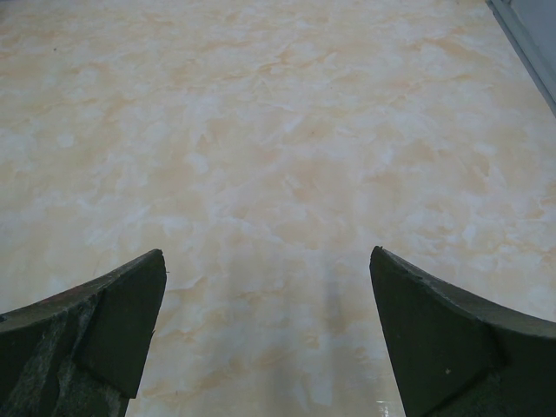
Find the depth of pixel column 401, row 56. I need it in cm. 33.0 centimeters
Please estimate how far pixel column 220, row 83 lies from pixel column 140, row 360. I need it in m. 0.273 meters
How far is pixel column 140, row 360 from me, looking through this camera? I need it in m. 0.119 meters
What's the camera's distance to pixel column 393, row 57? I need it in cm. 33.0 centimeters
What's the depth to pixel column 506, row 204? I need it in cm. 24.0 centimeters
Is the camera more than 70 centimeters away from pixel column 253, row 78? no
